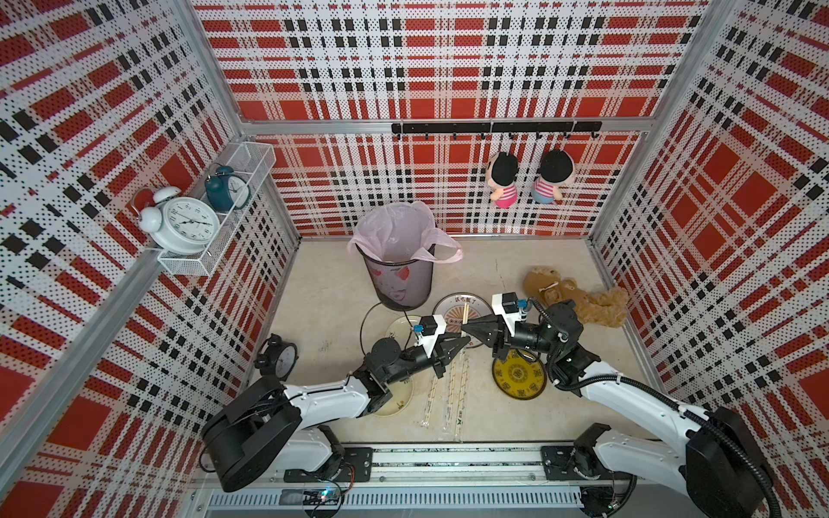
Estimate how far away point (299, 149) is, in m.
0.99
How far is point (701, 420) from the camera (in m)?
0.44
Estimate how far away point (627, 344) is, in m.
0.96
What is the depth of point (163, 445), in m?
0.66
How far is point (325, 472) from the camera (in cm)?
65.1
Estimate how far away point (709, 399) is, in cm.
77.0
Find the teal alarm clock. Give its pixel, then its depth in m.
(226, 191), 0.725 m
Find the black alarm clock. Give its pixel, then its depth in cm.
(276, 358), 82.5 cm
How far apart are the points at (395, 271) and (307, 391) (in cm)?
40.6
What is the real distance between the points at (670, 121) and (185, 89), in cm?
125.2
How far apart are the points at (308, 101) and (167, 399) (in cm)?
80.0
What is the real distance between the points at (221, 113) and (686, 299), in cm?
134.3
